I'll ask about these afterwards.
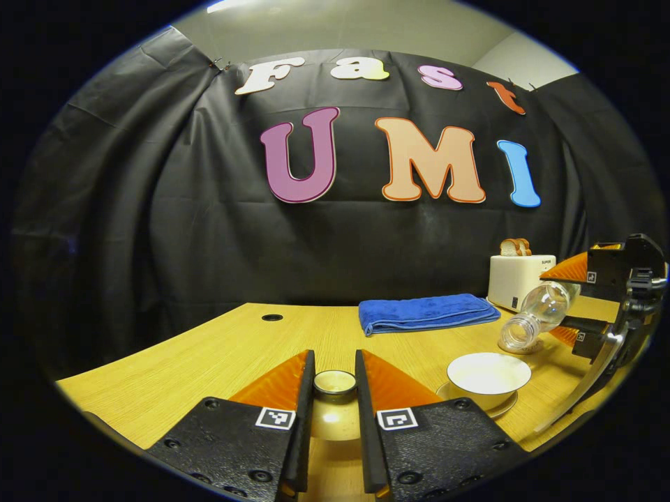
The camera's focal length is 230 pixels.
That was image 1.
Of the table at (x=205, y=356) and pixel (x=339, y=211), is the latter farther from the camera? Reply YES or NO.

YES

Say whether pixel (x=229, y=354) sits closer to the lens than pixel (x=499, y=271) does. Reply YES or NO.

YES

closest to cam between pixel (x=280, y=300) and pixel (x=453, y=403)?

pixel (x=453, y=403)

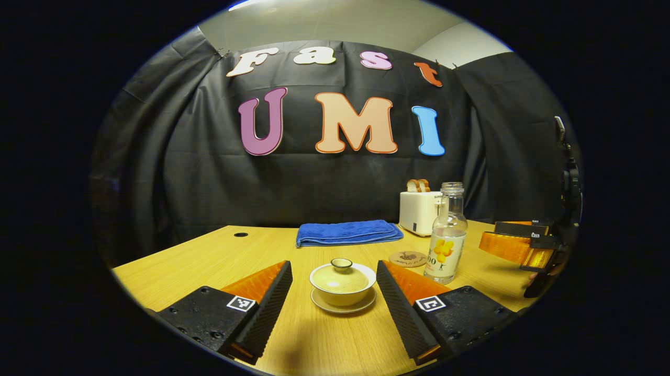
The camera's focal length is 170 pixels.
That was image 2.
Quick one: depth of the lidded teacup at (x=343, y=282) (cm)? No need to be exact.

16 centimetres

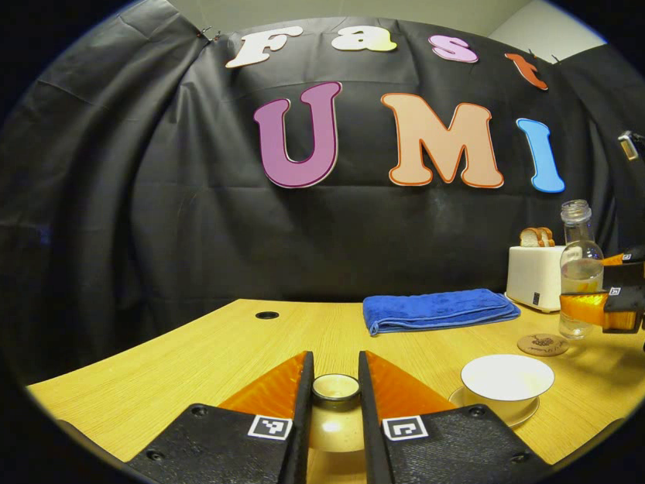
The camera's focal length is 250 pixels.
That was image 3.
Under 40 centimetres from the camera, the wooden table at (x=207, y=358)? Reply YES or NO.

YES

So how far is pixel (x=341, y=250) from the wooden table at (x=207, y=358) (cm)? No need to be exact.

44 centimetres

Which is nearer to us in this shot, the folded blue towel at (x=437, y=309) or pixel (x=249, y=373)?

pixel (x=249, y=373)

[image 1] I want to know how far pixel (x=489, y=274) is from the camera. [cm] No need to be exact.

59 centimetres

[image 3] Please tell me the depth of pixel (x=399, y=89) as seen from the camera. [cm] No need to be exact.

59 centimetres

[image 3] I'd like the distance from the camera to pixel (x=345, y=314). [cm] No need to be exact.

55 centimetres

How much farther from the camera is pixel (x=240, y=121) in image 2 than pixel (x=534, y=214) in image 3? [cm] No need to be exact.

9 centimetres

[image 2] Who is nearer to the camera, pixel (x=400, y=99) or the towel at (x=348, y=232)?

the towel at (x=348, y=232)

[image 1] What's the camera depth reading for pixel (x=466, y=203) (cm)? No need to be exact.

59 centimetres

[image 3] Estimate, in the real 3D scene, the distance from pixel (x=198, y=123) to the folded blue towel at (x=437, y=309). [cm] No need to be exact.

88 centimetres

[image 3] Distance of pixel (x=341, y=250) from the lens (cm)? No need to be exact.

64 centimetres

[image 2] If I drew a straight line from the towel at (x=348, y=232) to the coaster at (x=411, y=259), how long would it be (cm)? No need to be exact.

26 centimetres

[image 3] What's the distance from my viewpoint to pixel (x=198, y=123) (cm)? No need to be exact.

62 centimetres

